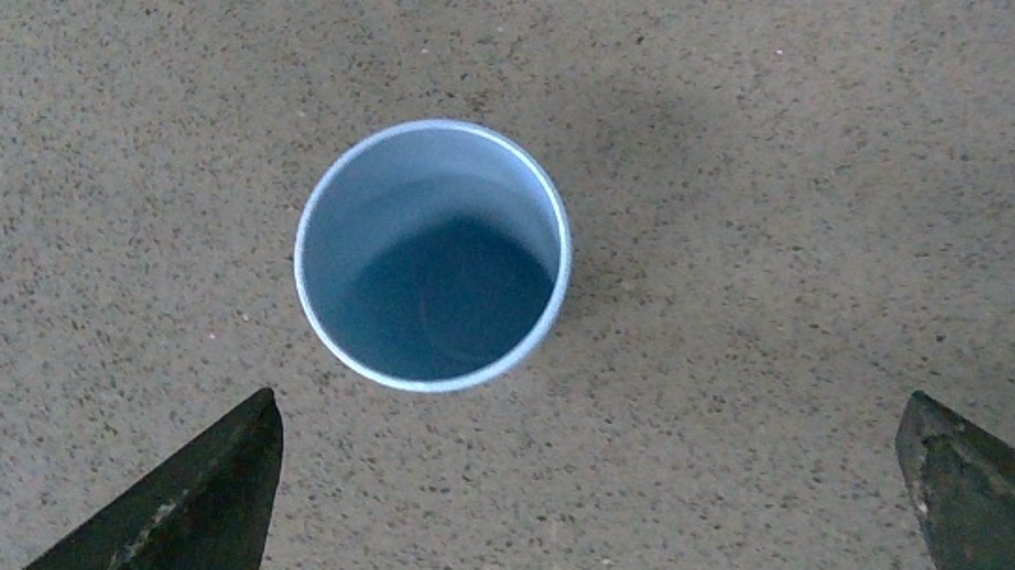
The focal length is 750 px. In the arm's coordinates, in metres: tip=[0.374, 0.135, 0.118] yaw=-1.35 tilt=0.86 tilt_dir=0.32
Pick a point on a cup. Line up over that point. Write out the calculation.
Cup: at (449, 297)
Going straight down, the gripper lands at: (586, 484)
Error right in the picture ≈ -0.055 m
Error up in the picture ≈ 0.072 m
Picture right, in the arm's axes = (cos(yaw), sin(yaw)) = (cos(-1.35), sin(-1.35)) = (0.219, -0.976)
Picture up, in the arm's axes = (-sin(yaw), cos(yaw)) = (0.976, 0.219)
Move = error right × picture right + error up × picture up = -0.055 × (0.219, -0.976) + 0.072 × (0.976, 0.219) = (0.058, 0.069) m
New position = tip + move = (0.374, 0.135) + (0.058, 0.069) = (0.432, 0.204) m
Length of the move = √(0.058² + 0.069²) = 0.090 m
Lined up before moving (within 0.02 m)? 0.090 ≥ 0.02, so no
